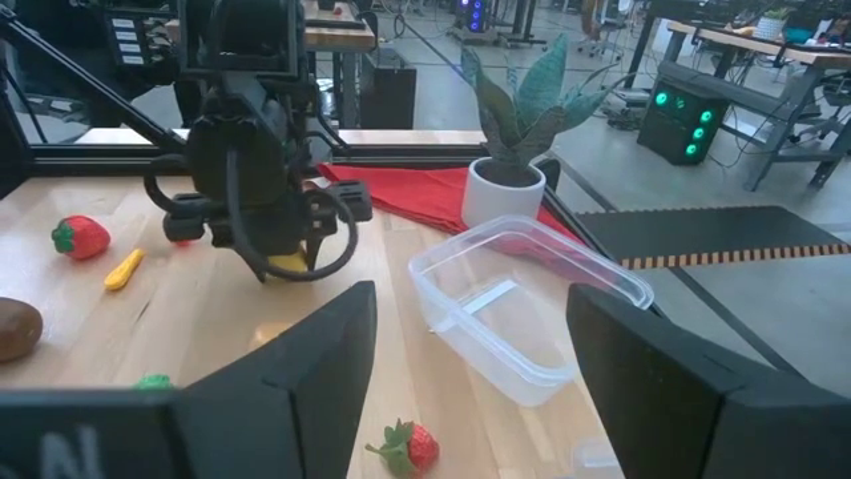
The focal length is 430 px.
Tell the distance of the fingers tips to the small carrot at (116, 280). A rough figure will do.
roughly 444 millimeters

